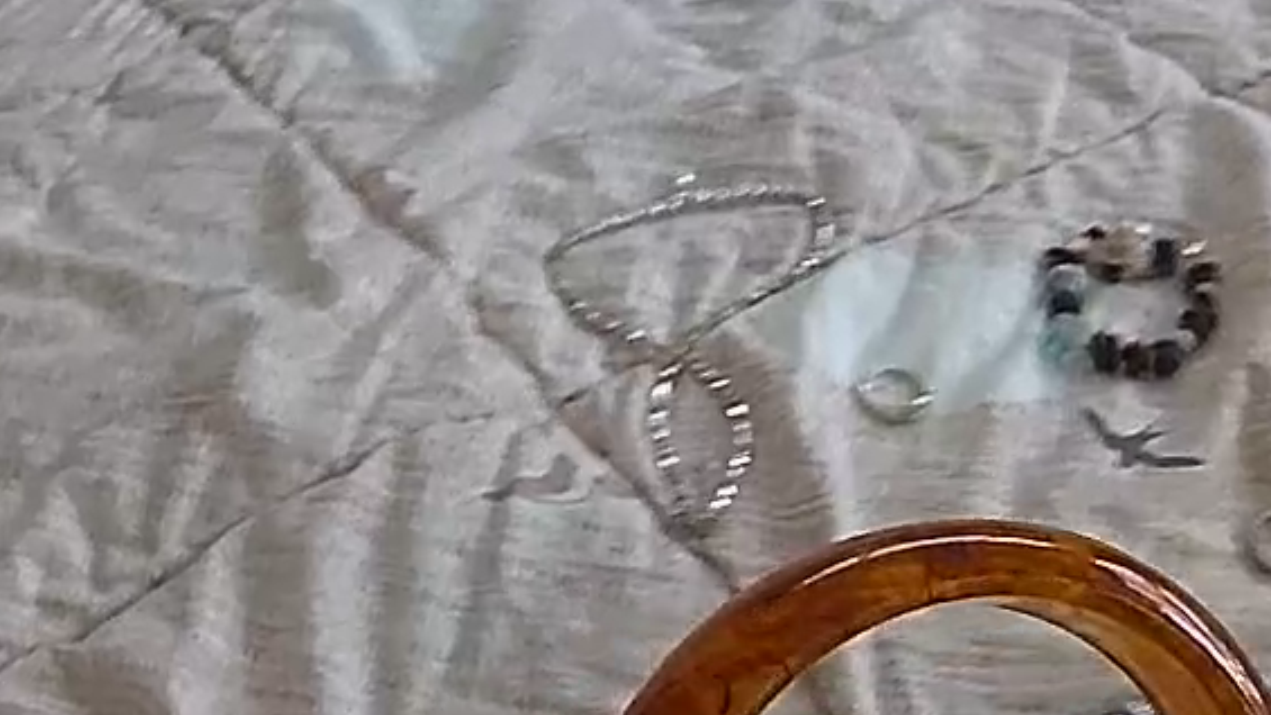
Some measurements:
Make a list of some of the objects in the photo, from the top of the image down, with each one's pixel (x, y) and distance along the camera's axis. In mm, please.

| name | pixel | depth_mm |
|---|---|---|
| black beaded bracelet | [1103, 252] | 410 |
| silver necklace | [673, 358] | 399 |

